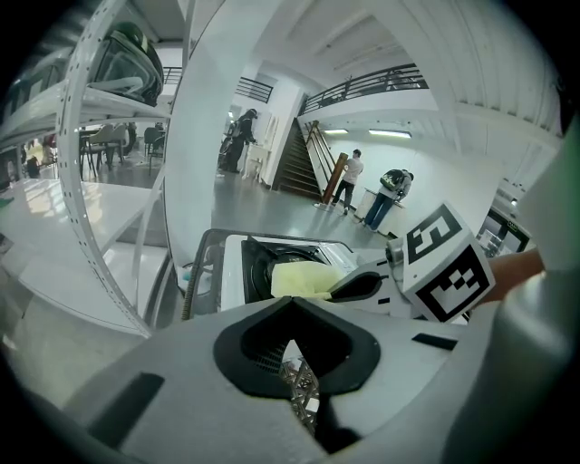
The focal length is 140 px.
Estimate depth: the surface at <407, 283>. Measure in meters. Use a full sentence. -> The surface at <407, 283> appears at a camera distance of 0.08 metres.
Need depth of the cloth at <303, 280> from the camera. Measure in meters. Use a full sentence. -> The distance between the lens and the cloth at <303, 280> is 0.20 metres.
In this picture, how far from the camera is the surface at <199, 132>? Measure in meters. Use a full sentence. -> From the lens, the surface at <199, 132> is about 0.46 metres away.
Which of the surface at <349, 110> and the surface at <355, 121> is at the front, depth-wise? Use a full sentence. -> Between the surface at <349, 110> and the surface at <355, 121>, the one closer to the camera is the surface at <349, 110>.
Guess how far the surface at <383, 165> is from the lens. Measure in meters. Use a full sentence. -> From the lens, the surface at <383, 165> is about 2.98 metres away.
Please determine how far apart the cloth at <303, 280> and the surface at <407, 283> are. Measure in meters. Use a full sentence. -> In the real scene, the cloth at <303, 280> and the surface at <407, 283> are separated by 0.14 metres, point to point.
Need depth of the surface at <368, 221> from the camera. Measure in meters. Use a full sentence. -> The depth of the surface at <368, 221> is 2.86 metres.
